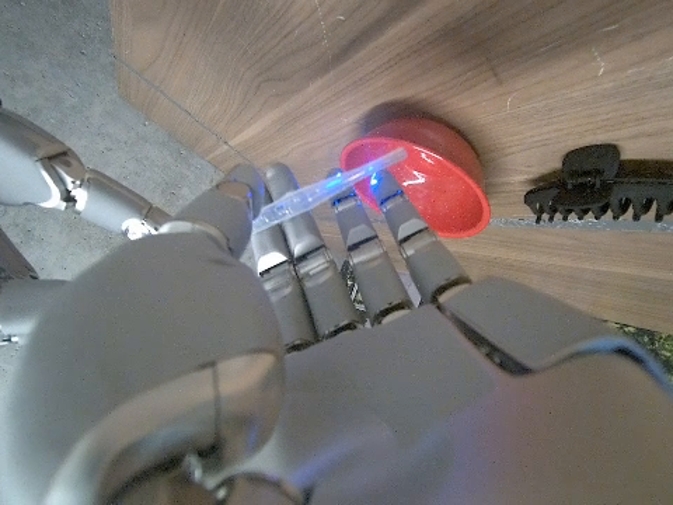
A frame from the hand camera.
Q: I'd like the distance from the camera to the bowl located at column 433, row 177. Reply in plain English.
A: Maybe 35.8 cm.
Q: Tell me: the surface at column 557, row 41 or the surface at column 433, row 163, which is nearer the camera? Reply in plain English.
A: the surface at column 557, row 41
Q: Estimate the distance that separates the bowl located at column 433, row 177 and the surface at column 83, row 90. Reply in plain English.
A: 77.4 cm
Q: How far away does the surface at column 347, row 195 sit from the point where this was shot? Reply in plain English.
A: Estimated at 15.0 cm.
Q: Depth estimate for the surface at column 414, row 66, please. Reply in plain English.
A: Roughly 25.6 cm from the viewpoint.
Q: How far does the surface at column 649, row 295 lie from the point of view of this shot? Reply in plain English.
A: The surface at column 649, row 295 sits about 37.0 cm away.
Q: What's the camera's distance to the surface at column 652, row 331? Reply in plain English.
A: 44.0 cm or so.
